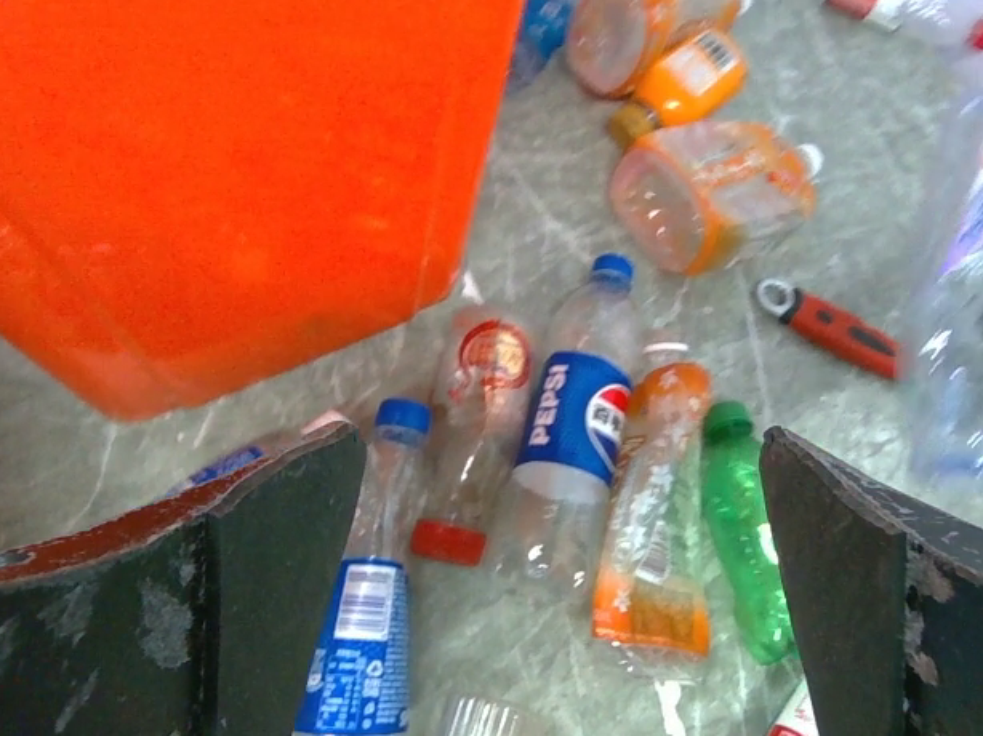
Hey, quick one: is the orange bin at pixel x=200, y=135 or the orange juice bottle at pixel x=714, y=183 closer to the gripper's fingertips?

The orange bin.

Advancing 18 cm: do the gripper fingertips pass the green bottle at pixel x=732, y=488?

Yes.

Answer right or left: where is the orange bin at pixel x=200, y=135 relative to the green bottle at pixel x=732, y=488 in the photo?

Left.

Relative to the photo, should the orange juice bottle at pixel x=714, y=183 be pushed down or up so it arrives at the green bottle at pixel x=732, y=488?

Down.

